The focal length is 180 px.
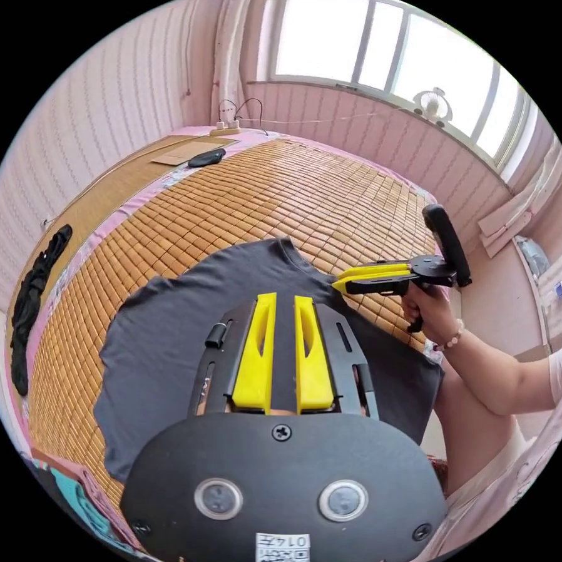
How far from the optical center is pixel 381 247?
1.195 ft

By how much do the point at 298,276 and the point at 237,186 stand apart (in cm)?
34.9

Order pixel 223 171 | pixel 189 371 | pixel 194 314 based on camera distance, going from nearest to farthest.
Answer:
pixel 189 371 → pixel 194 314 → pixel 223 171

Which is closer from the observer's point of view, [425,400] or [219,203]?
[425,400]

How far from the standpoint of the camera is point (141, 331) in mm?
238

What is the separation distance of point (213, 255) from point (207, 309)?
10.7 centimetres

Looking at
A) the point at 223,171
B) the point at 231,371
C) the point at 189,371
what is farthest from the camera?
the point at 223,171

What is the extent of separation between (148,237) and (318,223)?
0.414m

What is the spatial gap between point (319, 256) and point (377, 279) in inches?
5.62

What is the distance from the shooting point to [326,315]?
98 mm

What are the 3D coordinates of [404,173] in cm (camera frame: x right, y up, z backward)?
(89.1, 81.7, -96.6)

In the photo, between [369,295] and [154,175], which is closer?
[369,295]

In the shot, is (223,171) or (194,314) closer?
(194,314)

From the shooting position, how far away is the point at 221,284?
0.293m

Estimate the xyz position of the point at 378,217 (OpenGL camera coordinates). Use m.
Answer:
(0.268, 0.181, -0.428)

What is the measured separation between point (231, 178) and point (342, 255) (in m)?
0.415

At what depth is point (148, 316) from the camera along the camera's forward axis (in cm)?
25.2

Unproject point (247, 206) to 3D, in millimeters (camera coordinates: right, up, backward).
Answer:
(-84, 184, -415)

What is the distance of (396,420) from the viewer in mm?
179

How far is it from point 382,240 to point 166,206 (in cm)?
57.7

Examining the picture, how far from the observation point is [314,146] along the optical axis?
28.39 inches

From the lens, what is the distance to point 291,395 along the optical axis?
0.672 ft

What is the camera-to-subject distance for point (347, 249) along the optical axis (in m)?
0.350
